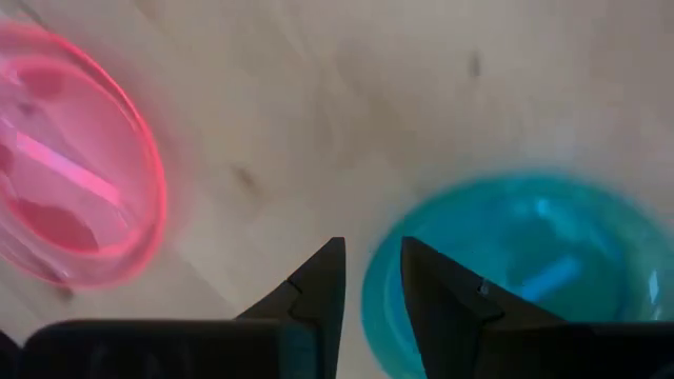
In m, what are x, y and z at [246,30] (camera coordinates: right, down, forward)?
(-0.046, -0.083, 0.173)

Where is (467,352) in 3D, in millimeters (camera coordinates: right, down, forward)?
(24, 30, 63)

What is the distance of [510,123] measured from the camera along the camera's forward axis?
0.16 meters

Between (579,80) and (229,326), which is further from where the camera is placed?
(579,80)

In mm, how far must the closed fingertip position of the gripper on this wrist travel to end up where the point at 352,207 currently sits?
84

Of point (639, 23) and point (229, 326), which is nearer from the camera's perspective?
point (229, 326)

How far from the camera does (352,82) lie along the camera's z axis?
0.563 ft

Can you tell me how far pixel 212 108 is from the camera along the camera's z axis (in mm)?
189

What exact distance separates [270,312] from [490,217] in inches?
5.93

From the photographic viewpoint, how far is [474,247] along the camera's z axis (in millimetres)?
186

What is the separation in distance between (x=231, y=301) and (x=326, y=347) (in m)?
0.18

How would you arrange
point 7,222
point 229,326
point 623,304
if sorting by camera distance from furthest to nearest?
point 7,222 > point 623,304 > point 229,326

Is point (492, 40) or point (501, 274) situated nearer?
point (492, 40)

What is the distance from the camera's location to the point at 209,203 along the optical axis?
0.682 feet

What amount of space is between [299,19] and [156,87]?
9.0 cm

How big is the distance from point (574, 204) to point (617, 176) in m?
0.02

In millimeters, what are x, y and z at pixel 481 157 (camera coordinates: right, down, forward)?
(72, -18, 171)

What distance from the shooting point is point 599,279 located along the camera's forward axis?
17.8 centimetres

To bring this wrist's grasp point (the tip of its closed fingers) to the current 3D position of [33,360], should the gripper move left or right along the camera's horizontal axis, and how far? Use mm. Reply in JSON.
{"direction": "left", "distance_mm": 43}

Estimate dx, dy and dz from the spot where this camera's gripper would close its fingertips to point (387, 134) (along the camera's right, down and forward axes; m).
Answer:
(0.015, -0.049, 0.067)

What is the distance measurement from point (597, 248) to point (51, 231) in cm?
34.1

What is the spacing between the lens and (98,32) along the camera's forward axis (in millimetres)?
187

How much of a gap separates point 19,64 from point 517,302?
0.28m

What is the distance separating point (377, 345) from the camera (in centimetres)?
21.5

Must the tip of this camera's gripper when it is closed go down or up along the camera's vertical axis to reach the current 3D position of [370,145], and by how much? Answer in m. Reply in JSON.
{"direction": "up", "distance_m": 0.043}

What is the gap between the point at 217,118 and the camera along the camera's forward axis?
190 mm

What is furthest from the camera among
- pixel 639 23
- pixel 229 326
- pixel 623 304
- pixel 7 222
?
pixel 7 222
